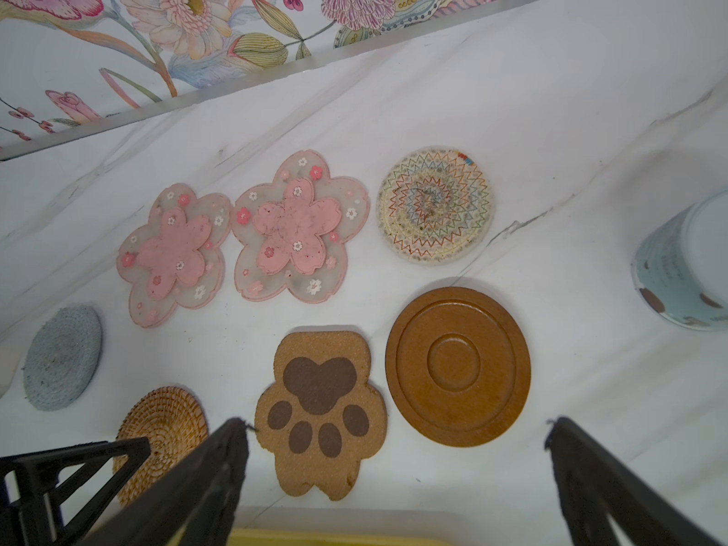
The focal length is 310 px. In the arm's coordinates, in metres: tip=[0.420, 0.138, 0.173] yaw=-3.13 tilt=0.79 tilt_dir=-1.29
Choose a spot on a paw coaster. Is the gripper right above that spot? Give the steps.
Paw coaster: at (322, 410)
Where the gripper would land: (442, 389)
Offset right in the picture ≈ -0.100 m
Offset up in the picture ≈ -0.018 m
Picture right, in the arm's axes = (cos(yaw), sin(yaw)) = (cos(-3.13), sin(-3.13)) = (-1.000, -0.012)
Picture up, in the arm's axes = (-sin(yaw), cos(yaw)) = (0.012, -1.000)
Move = offset right × picture right + offset up × picture up = -0.100 × (-1.000, -0.012) + (-0.018) × (0.012, -1.000) = (0.100, 0.019) m
Target = tip + move = (0.420, 0.138) + (0.100, 0.019) = (0.520, 0.157) m
Distance to move = √(0.100² + 0.019²) = 0.102 m
Lined up (within 0.02 m)? 0.102 ≥ 0.02, so no
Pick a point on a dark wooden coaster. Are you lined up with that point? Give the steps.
Dark wooden coaster: at (457, 367)
Where the gripper would land: (442, 389)
Offset right in the picture ≈ 0.012 m
Offset up in the picture ≈ 0.015 m
Picture right, in the arm's axes = (cos(yaw), sin(yaw)) = (cos(-3.13), sin(-3.13)) = (-1.000, -0.012)
Picture up, in the arm's axes = (-sin(yaw), cos(yaw)) = (0.012, -1.000)
Move = offset right × picture right + offset up × picture up = 0.012 × (-1.000, -0.012) + 0.015 × (0.012, -1.000) = (-0.012, -0.015) m
Target = tip + move = (0.420, 0.138) + (-0.012, -0.015) = (0.408, 0.123) m
Distance to move = √((-0.012)² + (-0.015)²) = 0.019 m
Lined up (within 0.02 m)? 0.019 < 0.02, so yes
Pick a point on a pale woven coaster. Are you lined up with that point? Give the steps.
Pale woven coaster: at (436, 205)
Where the gripper would land: (442, 389)
Offset right in the picture ≈ 0.001 m
Offset up in the picture ≈ 0.143 m
Picture right, in the arm's axes = (cos(yaw), sin(yaw)) = (cos(-3.13), sin(-3.13)) = (-1.000, -0.012)
Picture up, in the arm's axes = (-sin(yaw), cos(yaw)) = (0.012, -1.000)
Move = offset right × picture right + offset up × picture up = 0.001 × (-1.000, -0.012) + 0.143 × (0.012, -1.000) = (0.001, -0.143) m
Target = tip + move = (0.420, 0.138) + (0.001, -0.143) = (0.421, -0.005) m
Distance to move = √(0.001² + (-0.143)²) = 0.143 m
Lined up (within 0.02 m)? 0.143 ≥ 0.02, so no
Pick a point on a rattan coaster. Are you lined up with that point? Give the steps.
Rattan coaster: at (161, 428)
Where the gripper would land: (442, 389)
Offset right in the picture ≈ -0.265 m
Offset up in the picture ≈ -0.038 m
Picture right, in the arm's axes = (cos(yaw), sin(yaw)) = (cos(-3.13), sin(-3.13)) = (-1.000, -0.012)
Picture up, in the arm's axes = (-sin(yaw), cos(yaw)) = (0.012, -1.000)
Move = offset right × picture right + offset up × picture up = -0.265 × (-1.000, -0.012) + (-0.038) × (0.012, -1.000) = (0.265, 0.041) m
Target = tip + move = (0.420, 0.138) + (0.265, 0.041) = (0.685, 0.179) m
Distance to move = √(0.265² + 0.041²) = 0.268 m
Lined up (within 0.02 m)? 0.268 ≥ 0.02, so no
